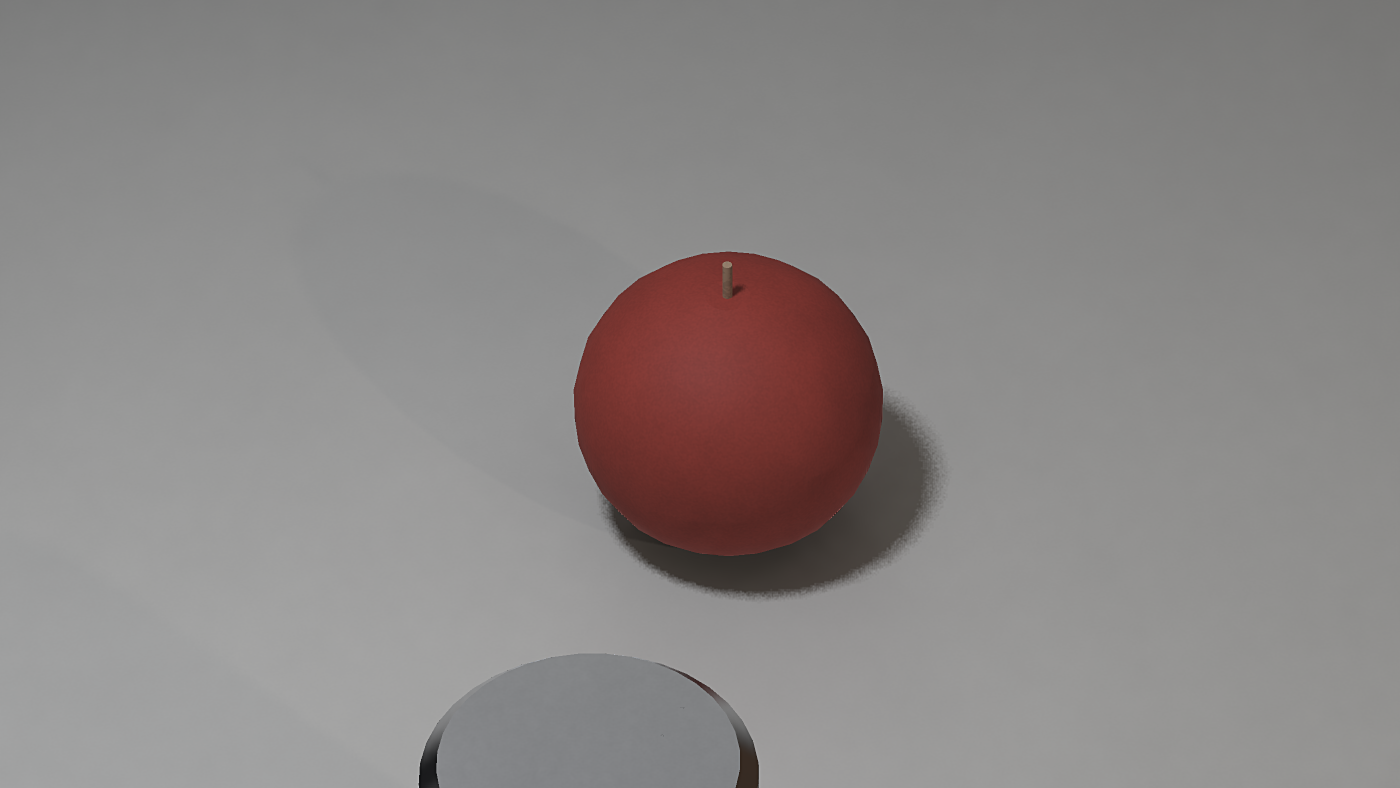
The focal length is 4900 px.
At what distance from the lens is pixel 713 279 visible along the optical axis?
1.239m

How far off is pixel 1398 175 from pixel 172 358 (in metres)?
0.348

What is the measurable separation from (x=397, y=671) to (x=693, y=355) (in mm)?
110

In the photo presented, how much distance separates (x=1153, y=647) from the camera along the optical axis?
48.91 inches

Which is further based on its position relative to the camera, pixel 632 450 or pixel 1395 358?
pixel 1395 358

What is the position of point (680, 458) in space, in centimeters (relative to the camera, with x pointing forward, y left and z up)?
(122.3, 0.5, -1.6)

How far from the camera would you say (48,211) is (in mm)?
1377

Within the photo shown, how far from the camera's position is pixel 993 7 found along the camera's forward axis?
4.734ft

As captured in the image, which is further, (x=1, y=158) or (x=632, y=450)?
(x=1, y=158)

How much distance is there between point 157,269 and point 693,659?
0.704ft

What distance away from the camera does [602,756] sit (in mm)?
1063

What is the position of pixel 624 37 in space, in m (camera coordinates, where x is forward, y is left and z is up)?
(1.434, 0.022, 0.104)

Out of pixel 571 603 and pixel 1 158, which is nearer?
pixel 571 603

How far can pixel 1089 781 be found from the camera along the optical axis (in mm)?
1208

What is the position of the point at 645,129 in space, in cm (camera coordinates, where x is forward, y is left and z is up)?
(140.2, 1.6, 7.6)

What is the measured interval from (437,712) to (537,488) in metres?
0.086

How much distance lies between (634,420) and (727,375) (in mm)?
27

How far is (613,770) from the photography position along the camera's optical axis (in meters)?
1.060

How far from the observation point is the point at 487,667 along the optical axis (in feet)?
4.066

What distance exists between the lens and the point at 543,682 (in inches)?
42.51

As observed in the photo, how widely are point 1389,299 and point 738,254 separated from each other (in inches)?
7.86
